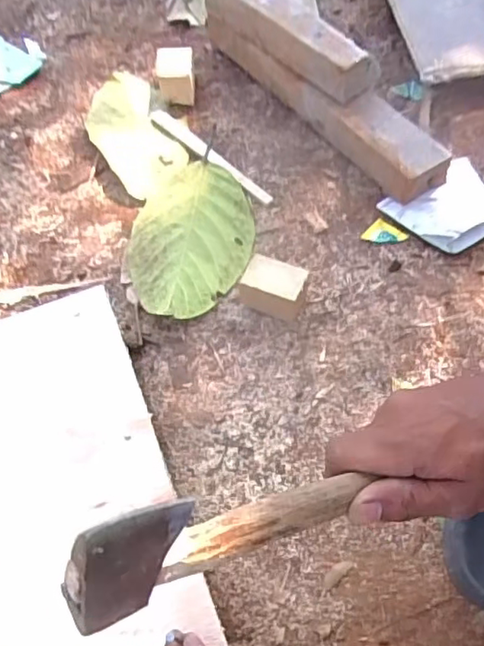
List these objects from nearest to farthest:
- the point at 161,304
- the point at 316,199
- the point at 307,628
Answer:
the point at 307,628
the point at 161,304
the point at 316,199

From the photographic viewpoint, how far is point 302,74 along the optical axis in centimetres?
67.9

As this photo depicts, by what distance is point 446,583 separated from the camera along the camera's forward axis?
1.422ft

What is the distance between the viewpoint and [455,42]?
69.9cm

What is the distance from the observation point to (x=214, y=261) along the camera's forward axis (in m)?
0.61

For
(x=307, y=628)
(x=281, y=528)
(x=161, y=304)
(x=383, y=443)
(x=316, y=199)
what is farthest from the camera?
(x=316, y=199)

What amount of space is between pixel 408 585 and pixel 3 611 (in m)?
0.30

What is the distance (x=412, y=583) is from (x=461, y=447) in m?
0.21

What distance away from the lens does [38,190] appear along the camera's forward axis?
68.7 cm

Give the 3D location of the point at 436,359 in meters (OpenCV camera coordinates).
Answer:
(0.176, 0.036, 0.542)

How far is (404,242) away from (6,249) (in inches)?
15.94

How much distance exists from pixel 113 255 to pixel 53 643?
38.5 centimetres

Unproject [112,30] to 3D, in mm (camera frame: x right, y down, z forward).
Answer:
(-160, -353, 825)

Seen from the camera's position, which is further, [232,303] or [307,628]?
[232,303]

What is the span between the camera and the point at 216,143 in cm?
70.8

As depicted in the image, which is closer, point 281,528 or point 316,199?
point 281,528

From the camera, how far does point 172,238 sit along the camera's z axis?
0.62 meters

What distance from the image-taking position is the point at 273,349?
559 millimetres

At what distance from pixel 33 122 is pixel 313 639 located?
640mm

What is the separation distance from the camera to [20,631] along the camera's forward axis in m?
0.38

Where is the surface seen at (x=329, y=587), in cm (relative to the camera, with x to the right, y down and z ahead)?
(6.9, 20.7, 43.9)

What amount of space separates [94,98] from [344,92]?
294 mm
